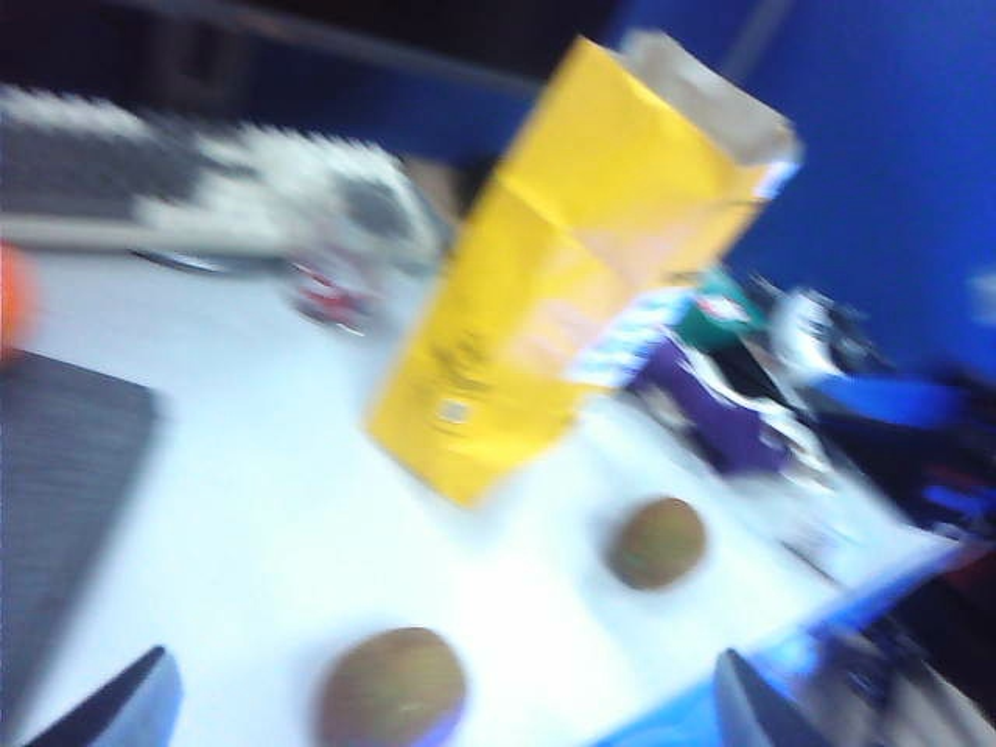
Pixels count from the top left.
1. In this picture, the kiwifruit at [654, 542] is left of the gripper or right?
right
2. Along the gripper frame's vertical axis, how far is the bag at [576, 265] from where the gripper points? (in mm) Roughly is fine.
down: 44 millimeters
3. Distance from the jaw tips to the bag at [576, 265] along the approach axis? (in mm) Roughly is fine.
274 millimeters
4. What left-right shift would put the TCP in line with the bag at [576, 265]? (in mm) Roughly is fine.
right: 39 millimeters
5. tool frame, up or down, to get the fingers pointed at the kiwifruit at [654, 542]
down
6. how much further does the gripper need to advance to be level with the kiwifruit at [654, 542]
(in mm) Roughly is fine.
280 millimeters
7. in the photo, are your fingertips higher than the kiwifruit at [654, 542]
no
